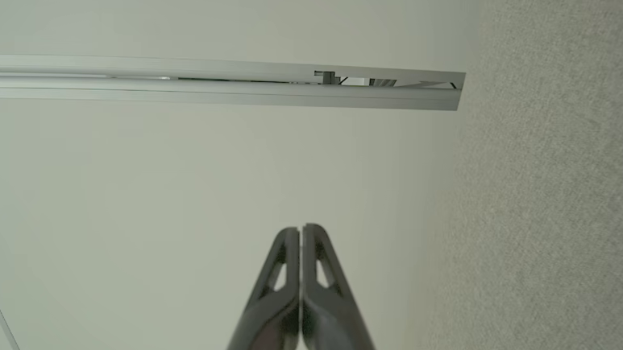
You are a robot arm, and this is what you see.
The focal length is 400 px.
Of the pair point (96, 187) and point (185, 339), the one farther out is point (185, 339).
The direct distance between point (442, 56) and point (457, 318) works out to 47.6 cm.
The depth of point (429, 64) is 67.9 cm.
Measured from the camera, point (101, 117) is 68.8 cm away.
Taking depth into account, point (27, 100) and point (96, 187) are 18.5 cm apart.
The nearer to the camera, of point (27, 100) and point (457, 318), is point (457, 318).
